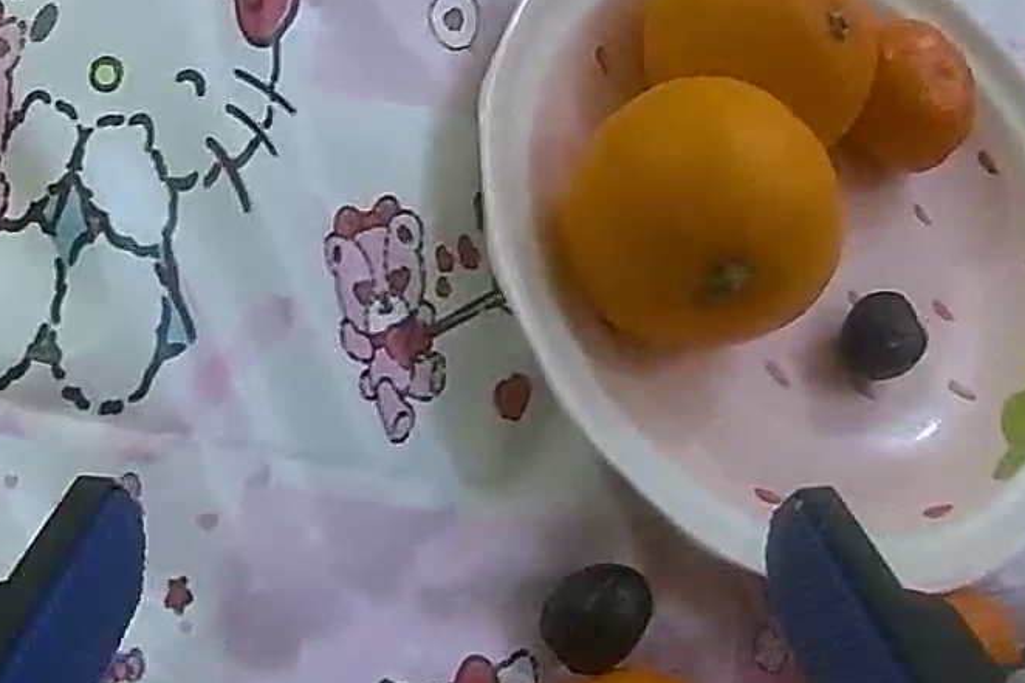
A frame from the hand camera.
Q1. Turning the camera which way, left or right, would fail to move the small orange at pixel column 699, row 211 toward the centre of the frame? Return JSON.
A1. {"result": "left"}

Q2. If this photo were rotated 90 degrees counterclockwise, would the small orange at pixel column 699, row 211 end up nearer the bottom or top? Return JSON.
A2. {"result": "top"}

